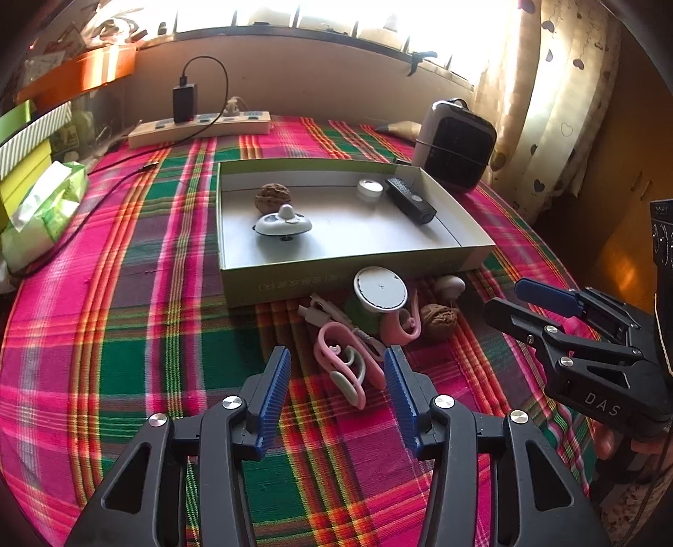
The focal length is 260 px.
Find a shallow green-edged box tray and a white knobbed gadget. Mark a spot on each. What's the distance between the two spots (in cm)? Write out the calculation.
Shallow green-edged box tray: pixel (337, 275), depth ≈ 16.4 cm
White knobbed gadget: pixel (283, 222), depth ≈ 18.4 cm
Offset across the image ≈ 5.7 cm
Depth offset = 18.4 - 16.4 = 2.0 cm
Total distance = √(offset across the image² + depth offset²) = √(5.7² + 2.0²) = 6.0 cm
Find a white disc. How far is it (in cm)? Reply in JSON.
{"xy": [381, 288], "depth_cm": 15.4}
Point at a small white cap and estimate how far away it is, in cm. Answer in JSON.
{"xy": [370, 189], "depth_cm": 25.7}
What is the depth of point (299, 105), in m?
0.494
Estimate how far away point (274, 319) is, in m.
0.160
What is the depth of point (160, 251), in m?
0.173
